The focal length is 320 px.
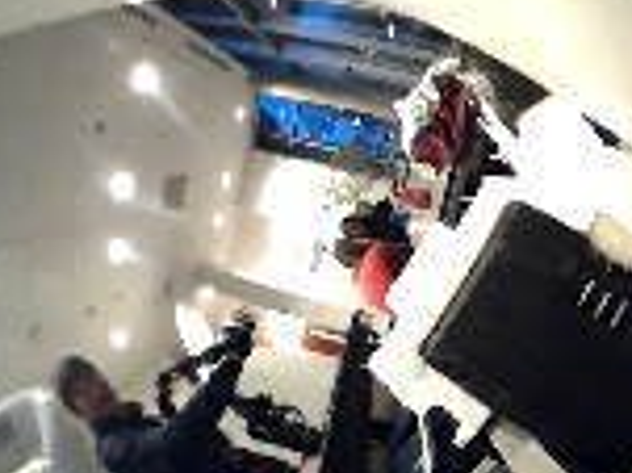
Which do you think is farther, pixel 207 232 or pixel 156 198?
pixel 207 232

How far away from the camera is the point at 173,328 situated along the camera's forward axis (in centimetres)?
508.2

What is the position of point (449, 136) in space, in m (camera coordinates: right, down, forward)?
(0.518, -0.391, 1.122)

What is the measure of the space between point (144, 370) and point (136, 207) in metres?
2.426

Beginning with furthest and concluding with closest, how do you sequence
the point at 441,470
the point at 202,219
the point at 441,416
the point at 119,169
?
the point at 202,219 → the point at 119,169 → the point at 441,416 → the point at 441,470

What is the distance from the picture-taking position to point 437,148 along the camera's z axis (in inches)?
45.29

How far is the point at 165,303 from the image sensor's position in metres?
4.826

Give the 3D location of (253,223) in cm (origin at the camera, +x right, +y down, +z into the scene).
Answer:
(-123.9, -23.1, 627.0)

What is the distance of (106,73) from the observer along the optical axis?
117.78 inches

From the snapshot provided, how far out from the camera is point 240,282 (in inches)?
232.81

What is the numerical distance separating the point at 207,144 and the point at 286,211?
75.55 inches

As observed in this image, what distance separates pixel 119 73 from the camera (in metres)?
3.165

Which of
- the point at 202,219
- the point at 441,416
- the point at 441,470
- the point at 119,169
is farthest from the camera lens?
the point at 202,219

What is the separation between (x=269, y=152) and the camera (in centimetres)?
630.4

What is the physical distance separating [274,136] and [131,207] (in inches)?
130.70

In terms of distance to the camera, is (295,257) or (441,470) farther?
(295,257)

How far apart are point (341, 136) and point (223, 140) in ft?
7.290

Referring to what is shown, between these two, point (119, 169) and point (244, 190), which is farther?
point (244, 190)

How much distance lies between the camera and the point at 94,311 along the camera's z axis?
3.471m

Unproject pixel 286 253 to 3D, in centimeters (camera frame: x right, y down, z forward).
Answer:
(-56.0, 32.3, 607.6)

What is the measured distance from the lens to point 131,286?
4097 millimetres

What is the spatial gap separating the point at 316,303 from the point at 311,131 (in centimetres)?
328.6

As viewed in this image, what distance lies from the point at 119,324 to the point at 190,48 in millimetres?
3998
